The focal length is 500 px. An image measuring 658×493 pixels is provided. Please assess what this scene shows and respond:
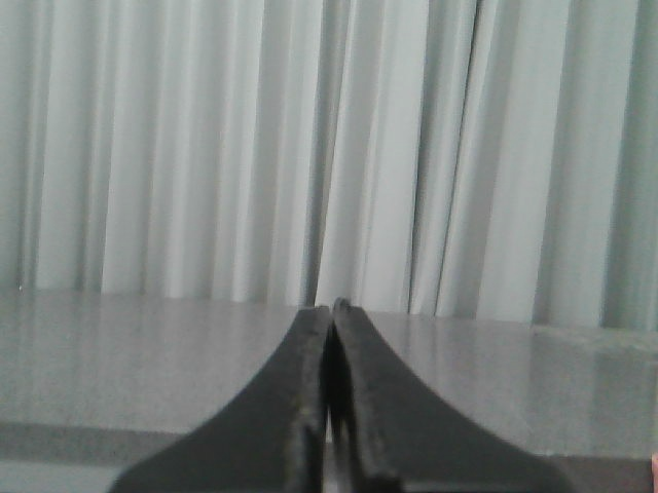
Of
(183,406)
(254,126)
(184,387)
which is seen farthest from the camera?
(254,126)

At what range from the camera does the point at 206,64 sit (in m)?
1.13

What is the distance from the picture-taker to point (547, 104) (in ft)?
3.70

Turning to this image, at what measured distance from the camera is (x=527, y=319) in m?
1.17

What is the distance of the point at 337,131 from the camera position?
44.70 inches

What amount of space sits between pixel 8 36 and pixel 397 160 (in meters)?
0.92

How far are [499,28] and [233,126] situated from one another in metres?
0.62

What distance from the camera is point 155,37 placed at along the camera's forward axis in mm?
1158

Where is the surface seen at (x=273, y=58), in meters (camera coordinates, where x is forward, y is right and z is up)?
(1.135, -0.125, 0.372)

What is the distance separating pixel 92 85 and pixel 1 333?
0.61 m

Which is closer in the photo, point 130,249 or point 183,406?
point 183,406

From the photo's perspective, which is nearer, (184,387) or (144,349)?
(184,387)

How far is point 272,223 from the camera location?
3.899 feet

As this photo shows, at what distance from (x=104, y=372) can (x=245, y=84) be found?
686 millimetres

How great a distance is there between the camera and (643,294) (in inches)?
47.05

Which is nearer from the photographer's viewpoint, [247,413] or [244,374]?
[247,413]

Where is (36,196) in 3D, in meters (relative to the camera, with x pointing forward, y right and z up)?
(1.194, -0.689, 0.064)

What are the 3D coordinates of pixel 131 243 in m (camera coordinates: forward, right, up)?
(1.200, -0.471, -0.048)

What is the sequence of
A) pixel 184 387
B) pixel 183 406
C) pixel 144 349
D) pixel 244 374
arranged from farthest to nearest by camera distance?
pixel 144 349 → pixel 244 374 → pixel 184 387 → pixel 183 406

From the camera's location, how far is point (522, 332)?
107.5 cm

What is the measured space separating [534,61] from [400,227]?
1.545 ft

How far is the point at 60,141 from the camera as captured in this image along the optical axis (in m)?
1.16

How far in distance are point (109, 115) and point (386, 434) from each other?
1.25 m
